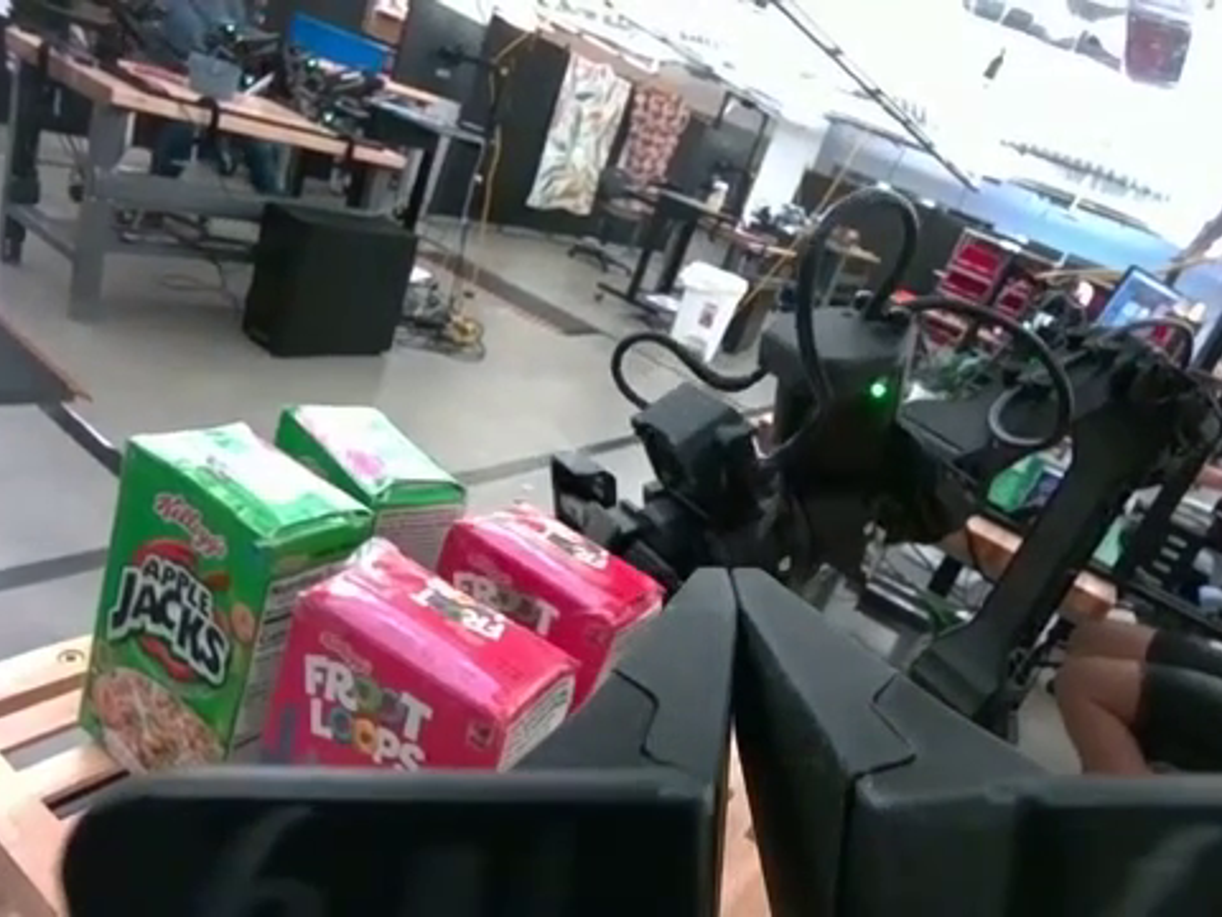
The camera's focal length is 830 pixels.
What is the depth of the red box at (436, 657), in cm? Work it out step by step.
Actual span: about 8.1 cm
Edges: (289, 648), (574, 667)
Span in the image = sqrt((574 - 289)^2 + (667 - 648)^2) = 286 px
Distance = focal length * actual span / span in the image = 830 * 8.1 / 286 = 23.5 cm
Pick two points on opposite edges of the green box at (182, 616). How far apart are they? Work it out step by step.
Actual span: about 12.6 cm
Edges: (111, 753), (271, 446)
Span in the image = sqrt((271 - 111)^2 + (753 - 446)^2) = 346 px
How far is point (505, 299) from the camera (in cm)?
528.2
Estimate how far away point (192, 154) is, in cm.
323.4
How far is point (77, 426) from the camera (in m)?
2.373
